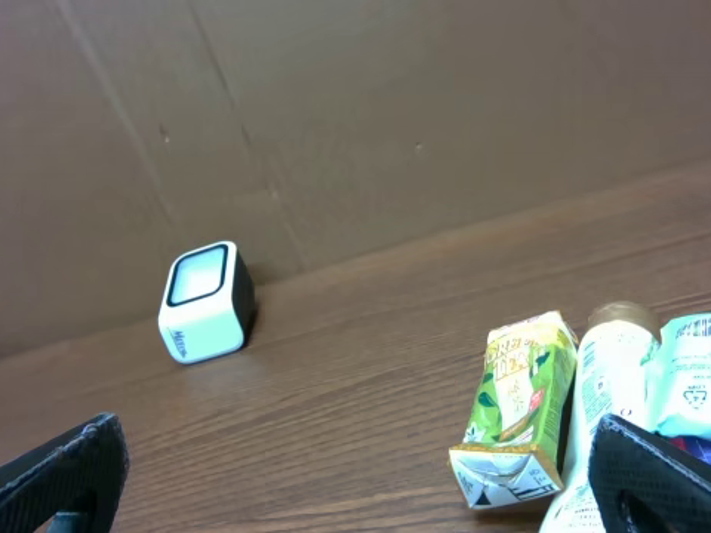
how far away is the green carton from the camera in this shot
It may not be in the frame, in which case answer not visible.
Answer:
~0.266 metres
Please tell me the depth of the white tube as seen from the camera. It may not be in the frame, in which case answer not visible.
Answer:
~0.255 metres
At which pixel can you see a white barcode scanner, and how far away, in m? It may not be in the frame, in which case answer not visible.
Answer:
(x=206, y=302), 0.515 metres
